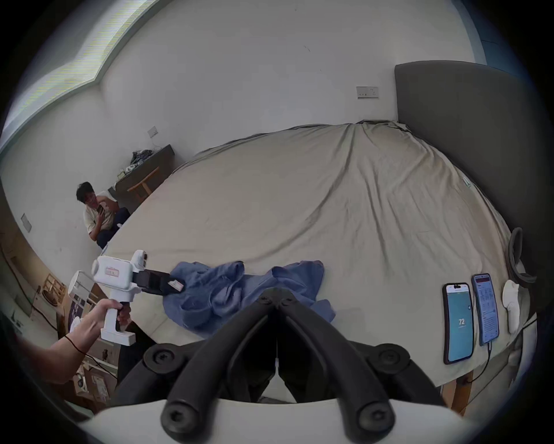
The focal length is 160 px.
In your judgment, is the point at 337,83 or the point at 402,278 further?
the point at 337,83

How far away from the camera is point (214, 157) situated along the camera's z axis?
1.17 m

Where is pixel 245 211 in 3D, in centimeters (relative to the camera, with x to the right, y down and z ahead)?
(-10.3, -3.7, 52.9)

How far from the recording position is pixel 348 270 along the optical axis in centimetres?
29.8

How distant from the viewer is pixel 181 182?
0.97 m

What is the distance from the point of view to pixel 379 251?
0.31 meters

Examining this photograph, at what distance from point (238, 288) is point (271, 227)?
196 millimetres

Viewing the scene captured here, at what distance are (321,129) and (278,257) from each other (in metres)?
1.07

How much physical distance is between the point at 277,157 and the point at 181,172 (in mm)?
876

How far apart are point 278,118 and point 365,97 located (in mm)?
731

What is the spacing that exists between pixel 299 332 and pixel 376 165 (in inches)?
26.51

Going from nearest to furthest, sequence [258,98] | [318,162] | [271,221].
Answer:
[271,221]
[318,162]
[258,98]

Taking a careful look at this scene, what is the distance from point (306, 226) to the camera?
413 mm

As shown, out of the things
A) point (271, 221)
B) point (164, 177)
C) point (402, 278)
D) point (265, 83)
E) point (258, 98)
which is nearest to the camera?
point (402, 278)

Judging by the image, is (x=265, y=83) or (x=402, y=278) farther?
(x=265, y=83)

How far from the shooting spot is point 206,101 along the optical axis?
113.7cm

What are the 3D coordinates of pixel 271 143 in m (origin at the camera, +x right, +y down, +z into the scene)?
(-0.039, -0.531, 1.025)

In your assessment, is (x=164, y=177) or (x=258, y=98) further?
(x=164, y=177)

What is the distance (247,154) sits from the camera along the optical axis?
0.97 meters

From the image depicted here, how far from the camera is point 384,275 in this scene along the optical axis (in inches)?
10.47

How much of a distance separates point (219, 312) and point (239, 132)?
1480mm

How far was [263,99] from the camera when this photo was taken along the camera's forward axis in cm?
109.1

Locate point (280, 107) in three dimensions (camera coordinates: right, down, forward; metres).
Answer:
(0.026, -0.932, 1.123)
